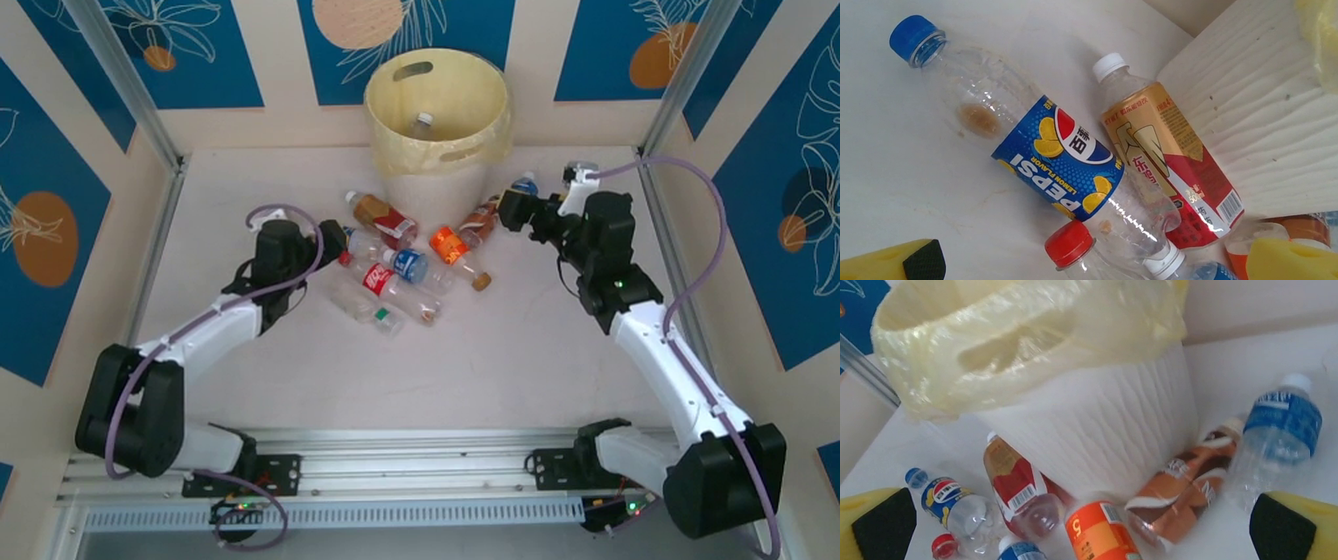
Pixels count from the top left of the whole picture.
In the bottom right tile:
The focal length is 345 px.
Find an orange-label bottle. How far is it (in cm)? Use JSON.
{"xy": [1101, 542], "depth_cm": 32.1}
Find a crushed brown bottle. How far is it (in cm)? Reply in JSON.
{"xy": [1184, 493], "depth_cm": 32.4}
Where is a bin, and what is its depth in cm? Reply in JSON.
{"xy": [1062, 348], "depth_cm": 22.9}
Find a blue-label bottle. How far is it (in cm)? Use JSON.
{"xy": [1281, 428], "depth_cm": 32.0}
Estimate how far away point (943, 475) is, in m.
0.585
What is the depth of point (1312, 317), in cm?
46.2
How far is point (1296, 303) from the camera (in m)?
0.456
